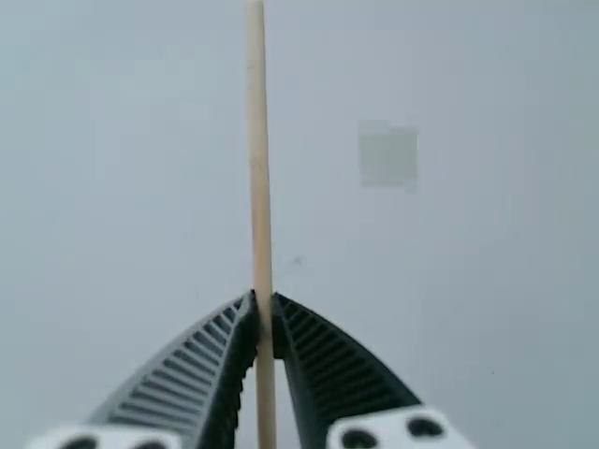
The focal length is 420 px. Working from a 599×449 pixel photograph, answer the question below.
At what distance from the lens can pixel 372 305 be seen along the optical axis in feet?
1.277

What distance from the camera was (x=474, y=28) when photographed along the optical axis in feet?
1.263

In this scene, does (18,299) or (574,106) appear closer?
(18,299)

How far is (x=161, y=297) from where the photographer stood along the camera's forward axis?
1.158 ft

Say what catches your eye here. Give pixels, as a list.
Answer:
- single wooden chopstick (257,168)

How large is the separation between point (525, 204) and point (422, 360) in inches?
7.04

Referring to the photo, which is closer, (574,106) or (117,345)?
(117,345)

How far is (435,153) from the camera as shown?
1.283 feet

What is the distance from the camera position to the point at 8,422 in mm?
327

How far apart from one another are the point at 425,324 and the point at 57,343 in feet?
1.033

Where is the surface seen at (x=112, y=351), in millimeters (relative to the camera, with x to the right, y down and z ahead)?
(-151, 103, 345)

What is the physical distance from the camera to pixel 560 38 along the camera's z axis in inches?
15.57

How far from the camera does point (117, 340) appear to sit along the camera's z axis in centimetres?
34.6

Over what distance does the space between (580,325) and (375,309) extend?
0.203m

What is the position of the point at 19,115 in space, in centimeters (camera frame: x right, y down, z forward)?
(-21.7, -8.5, 33.0)

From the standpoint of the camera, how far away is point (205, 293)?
14.19 inches

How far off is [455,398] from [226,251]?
25.3cm

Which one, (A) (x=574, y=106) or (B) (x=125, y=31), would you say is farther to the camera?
(A) (x=574, y=106)
